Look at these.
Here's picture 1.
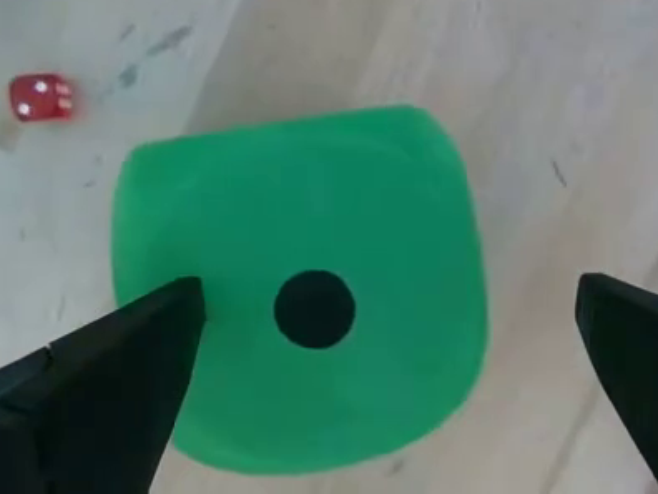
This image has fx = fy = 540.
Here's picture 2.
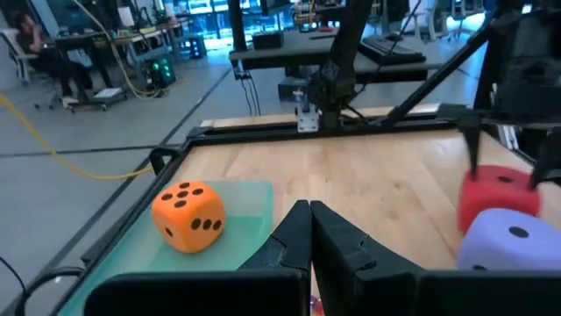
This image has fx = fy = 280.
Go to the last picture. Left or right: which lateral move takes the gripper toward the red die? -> right
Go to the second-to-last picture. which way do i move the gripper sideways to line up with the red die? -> left
